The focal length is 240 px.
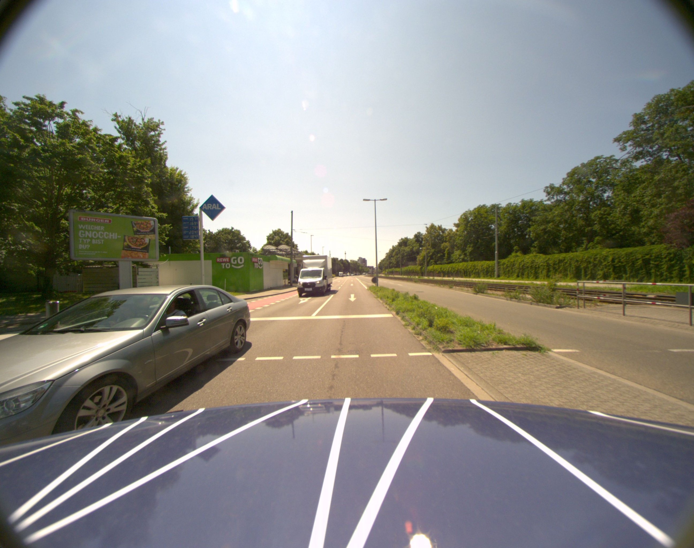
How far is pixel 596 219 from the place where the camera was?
87.9 ft

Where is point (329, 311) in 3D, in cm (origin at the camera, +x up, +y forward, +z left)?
(-157, 1091, 83)

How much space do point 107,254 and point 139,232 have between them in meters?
2.11

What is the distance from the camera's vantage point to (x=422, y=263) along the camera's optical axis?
72630mm

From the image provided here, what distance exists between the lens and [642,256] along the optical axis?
18107mm

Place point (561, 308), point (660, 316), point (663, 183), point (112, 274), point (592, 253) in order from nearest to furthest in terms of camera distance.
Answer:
point (660, 316) < point (561, 308) < point (112, 274) < point (592, 253) < point (663, 183)

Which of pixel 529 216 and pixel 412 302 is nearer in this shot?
pixel 412 302

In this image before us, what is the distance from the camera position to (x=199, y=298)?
424 centimetres

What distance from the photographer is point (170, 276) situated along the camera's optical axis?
23084 millimetres

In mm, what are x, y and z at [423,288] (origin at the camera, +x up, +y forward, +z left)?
(-1144, 23495, -7295)

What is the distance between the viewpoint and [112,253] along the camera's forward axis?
48.3ft

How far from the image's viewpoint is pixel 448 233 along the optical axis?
64390 mm

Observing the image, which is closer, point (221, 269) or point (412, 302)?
point (412, 302)

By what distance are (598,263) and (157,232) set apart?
1377 inches

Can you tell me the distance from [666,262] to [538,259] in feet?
37.5

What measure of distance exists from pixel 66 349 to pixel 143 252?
16.6 meters

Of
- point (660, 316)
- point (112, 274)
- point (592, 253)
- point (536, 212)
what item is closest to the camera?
point (660, 316)

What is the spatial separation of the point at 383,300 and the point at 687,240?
21.2 meters

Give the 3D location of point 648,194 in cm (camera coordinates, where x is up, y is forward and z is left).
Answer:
(722, 2152, -2649)

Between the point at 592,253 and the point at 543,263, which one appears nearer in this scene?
the point at 592,253

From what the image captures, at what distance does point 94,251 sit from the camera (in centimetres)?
1421

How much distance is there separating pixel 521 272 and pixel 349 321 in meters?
31.2

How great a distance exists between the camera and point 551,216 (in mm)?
31287
